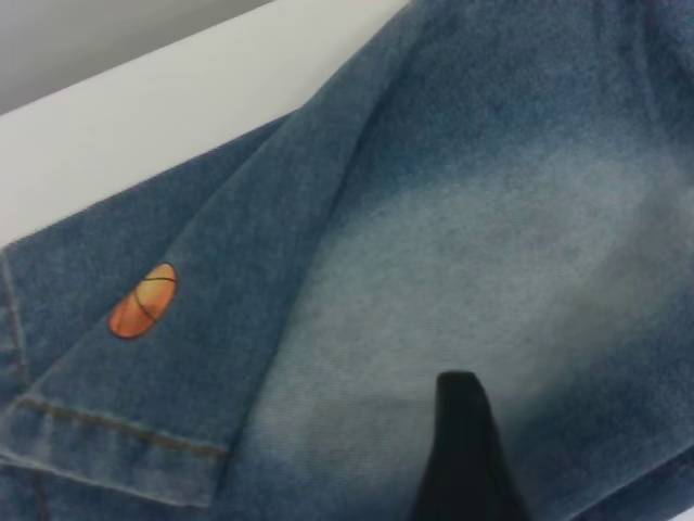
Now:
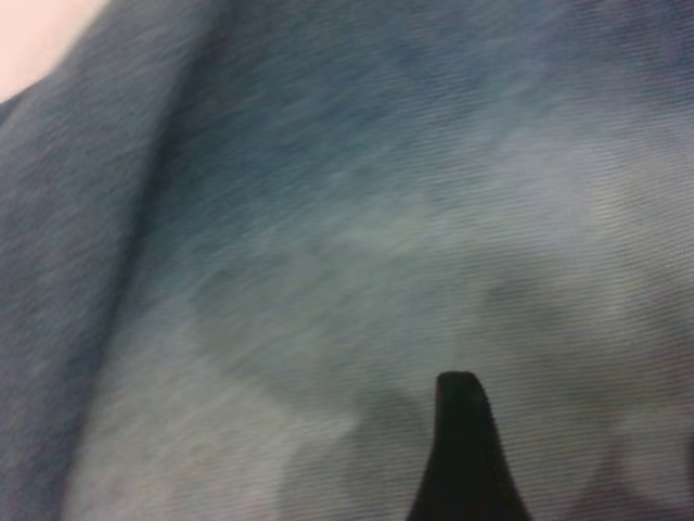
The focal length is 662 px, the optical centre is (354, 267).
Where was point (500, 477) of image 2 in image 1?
on the gripper
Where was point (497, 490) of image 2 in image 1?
on the gripper
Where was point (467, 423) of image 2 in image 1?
on the gripper
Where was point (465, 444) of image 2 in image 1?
on the gripper
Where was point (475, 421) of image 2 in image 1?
on the gripper
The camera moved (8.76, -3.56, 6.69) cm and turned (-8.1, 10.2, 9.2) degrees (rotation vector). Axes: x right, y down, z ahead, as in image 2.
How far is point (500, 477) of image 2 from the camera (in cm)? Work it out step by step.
Same point in image 1: it moves with the camera, so can't triangulate
Estimated depth ≈ 9.0 cm
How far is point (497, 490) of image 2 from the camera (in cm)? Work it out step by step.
Same point in image 1: it moves with the camera, so can't triangulate
Estimated depth ≈ 8.7 cm
